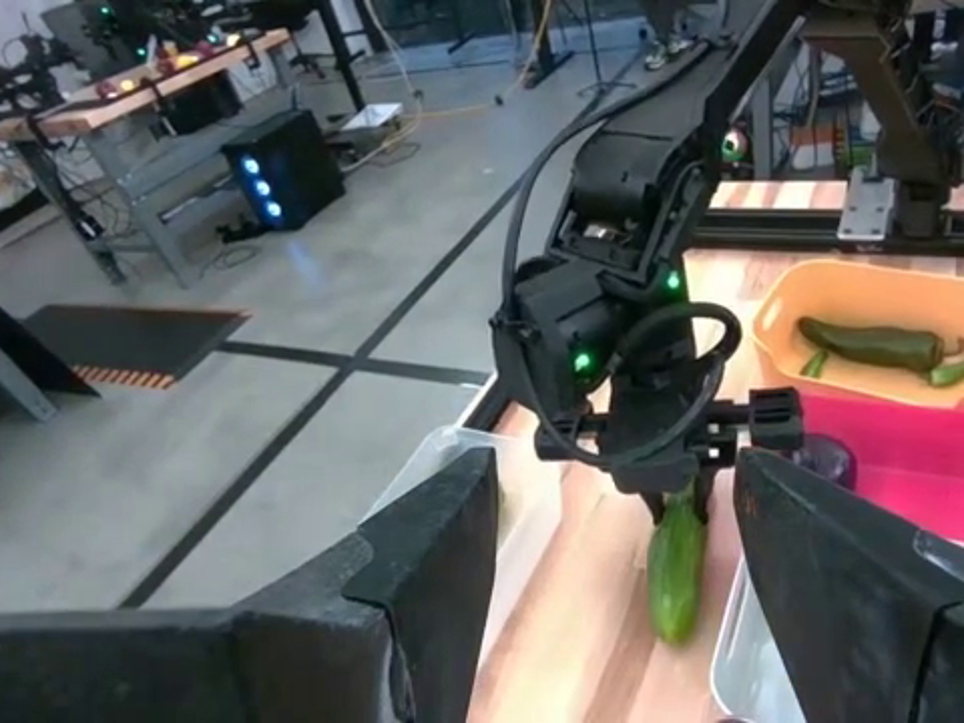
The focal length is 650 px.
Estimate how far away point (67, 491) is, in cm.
214.1
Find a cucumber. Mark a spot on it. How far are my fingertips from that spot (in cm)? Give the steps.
Where the fingertips would meet: pixel (617, 482), depth ≈ 11.0 cm
Cucumber: pixel (677, 545), depth ≈ 45.9 cm
Ahead = object depth − fingertip depth = 45.9 − 11.0 = 34.9 cm
Right of the fingertips ≈ 7.5 cm
Down from the fingertips ≈ 10.6 cm
Distance = √(ahead² + right² + down²) = √(34.9² + 7.5² + 10.6²) = 37.2 cm
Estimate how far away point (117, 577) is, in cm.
177.7
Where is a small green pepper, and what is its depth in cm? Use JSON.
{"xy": [948, 374], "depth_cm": 56.5}
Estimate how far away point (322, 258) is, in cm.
311.5
